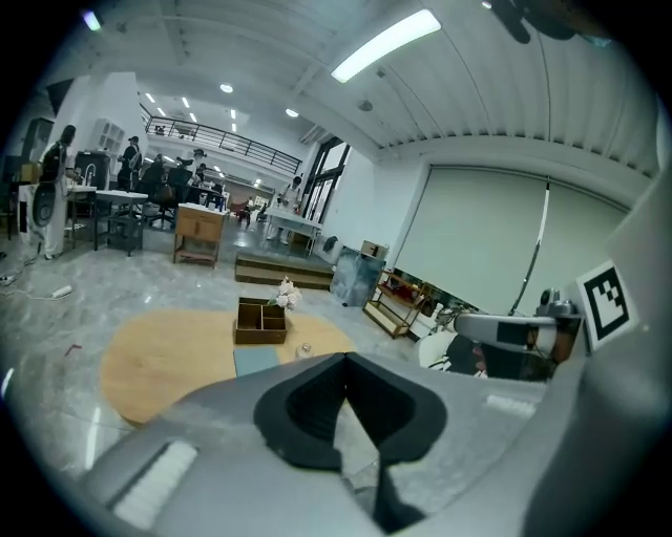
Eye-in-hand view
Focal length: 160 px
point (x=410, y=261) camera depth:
2.2 m.
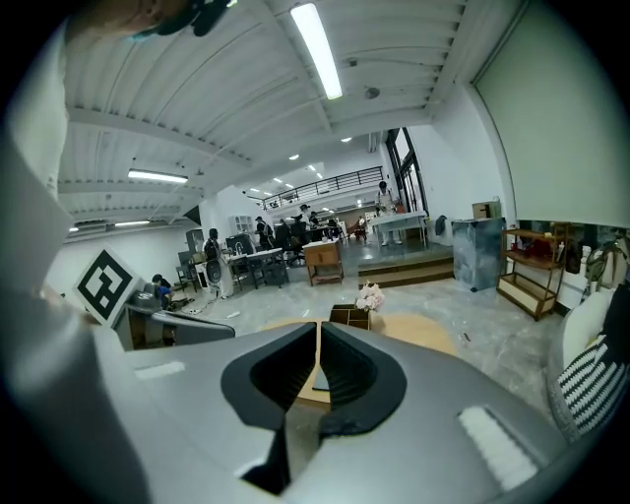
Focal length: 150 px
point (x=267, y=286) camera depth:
3.0 m.
